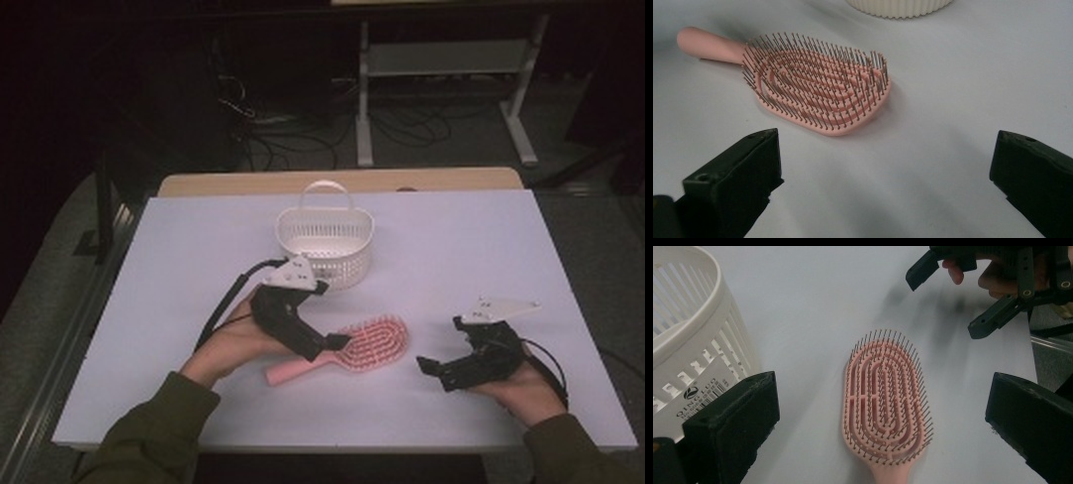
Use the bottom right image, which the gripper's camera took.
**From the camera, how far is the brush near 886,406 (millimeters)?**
The brush near 886,406 sits about 187 mm away.

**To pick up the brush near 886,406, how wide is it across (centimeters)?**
8.0 cm wide.

